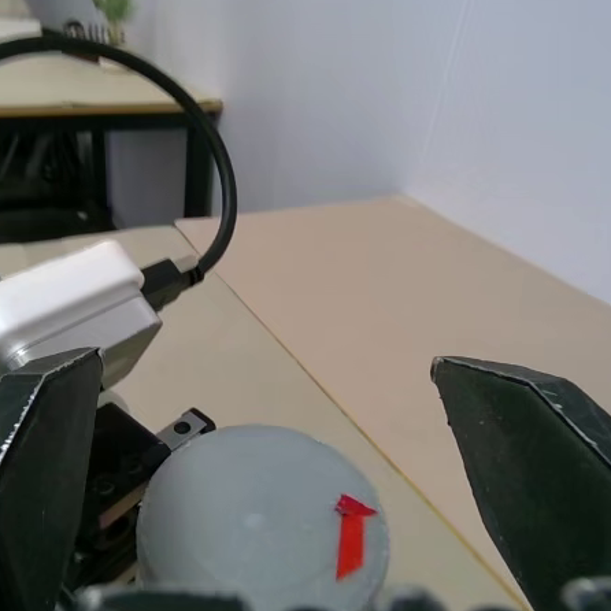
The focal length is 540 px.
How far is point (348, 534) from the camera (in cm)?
9.5
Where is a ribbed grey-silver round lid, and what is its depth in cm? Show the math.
Location: (239, 515)
Opposite edges: (152, 478), (382, 579)
Span in pixels = √((382 − 152)² + (579 − 478)²) = 251 px
Physical span ≈ 4.9 cm
Depth = focal length × physical span ÷ span in pixels = 540 × 4.9 ÷ 251 = 10.5 cm
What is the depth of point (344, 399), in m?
0.439
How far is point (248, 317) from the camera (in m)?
0.534
